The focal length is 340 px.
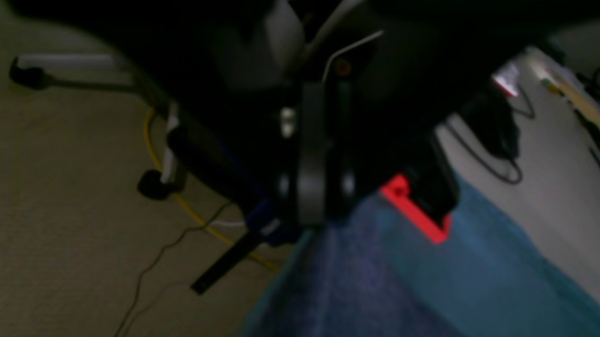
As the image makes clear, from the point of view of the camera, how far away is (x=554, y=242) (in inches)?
12.29

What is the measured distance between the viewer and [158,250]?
0.92m

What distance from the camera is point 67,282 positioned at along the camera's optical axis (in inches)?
30.49

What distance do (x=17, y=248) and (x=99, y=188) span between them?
20.7 centimetres

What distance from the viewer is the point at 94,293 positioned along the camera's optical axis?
793 mm

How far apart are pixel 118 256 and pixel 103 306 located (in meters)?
0.12

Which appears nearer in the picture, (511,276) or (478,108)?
(511,276)

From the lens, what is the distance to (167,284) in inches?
34.38

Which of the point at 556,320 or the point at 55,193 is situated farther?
the point at 55,193

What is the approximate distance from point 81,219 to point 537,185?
915 mm

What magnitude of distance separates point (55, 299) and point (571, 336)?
33.92 inches

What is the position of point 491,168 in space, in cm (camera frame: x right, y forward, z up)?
(18.4, 32.1, 0.0)

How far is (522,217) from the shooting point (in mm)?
304

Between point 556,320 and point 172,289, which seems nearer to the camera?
point 556,320

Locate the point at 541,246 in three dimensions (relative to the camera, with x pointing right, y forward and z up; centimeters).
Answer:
(20.7, 29.0, -6.7)

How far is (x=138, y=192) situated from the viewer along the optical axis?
3.198 ft

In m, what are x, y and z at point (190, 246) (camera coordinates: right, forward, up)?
(-0.300, 0.953, -0.216)

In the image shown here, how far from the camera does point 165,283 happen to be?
2.867ft

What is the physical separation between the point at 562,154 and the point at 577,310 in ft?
1.24

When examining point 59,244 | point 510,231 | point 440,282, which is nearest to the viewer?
point 440,282

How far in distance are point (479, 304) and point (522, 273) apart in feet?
0.24

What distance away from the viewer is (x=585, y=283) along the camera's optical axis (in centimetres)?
30.4

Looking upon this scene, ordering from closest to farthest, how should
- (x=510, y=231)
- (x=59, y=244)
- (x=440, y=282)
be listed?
(x=440, y=282) → (x=510, y=231) → (x=59, y=244)
